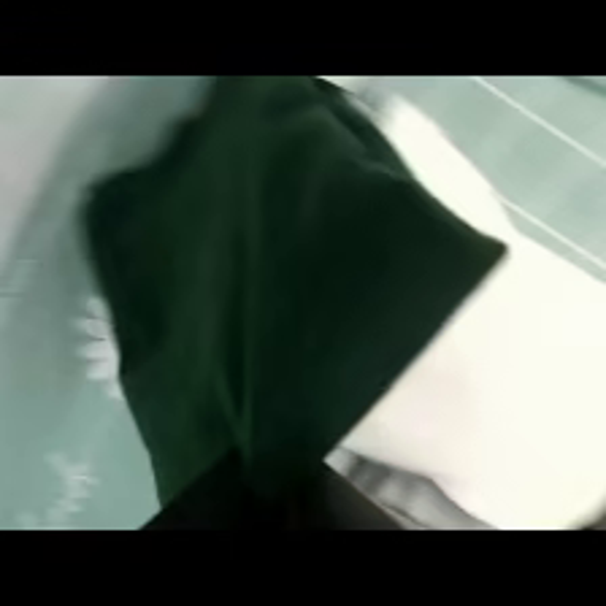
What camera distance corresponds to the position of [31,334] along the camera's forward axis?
1.656 feet

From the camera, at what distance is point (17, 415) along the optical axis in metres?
0.52

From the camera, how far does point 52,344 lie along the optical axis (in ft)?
1.66

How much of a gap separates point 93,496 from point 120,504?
0.02 m

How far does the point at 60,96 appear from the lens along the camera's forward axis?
18.13 inches

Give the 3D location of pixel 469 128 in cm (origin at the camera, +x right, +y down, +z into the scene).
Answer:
(14.3, -14.4, 43.1)

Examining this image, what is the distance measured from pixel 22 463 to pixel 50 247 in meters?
0.19

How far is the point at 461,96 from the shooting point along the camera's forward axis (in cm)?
42.7

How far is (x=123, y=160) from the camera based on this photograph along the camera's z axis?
0.46m

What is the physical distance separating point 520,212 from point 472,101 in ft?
0.28

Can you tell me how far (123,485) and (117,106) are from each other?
0.30 meters

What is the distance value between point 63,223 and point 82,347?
0.327 ft

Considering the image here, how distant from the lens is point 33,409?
1.703ft

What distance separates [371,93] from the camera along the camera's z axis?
1.412ft

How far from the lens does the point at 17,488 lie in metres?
0.54

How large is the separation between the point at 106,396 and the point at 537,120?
0.38 meters

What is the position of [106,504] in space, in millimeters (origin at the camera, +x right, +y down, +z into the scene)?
(-134, 144, 531)

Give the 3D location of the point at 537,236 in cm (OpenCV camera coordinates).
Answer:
(19.5, -7.1, 44.1)
